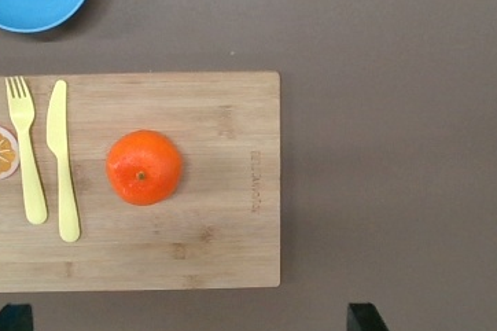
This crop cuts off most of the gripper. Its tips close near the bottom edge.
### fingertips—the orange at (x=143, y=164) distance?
35.6 cm.

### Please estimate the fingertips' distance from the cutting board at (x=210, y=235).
About 42.0 cm from the cutting board.

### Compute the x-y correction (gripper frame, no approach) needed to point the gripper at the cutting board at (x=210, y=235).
Move 0.6 cm left and 10.5 cm down.

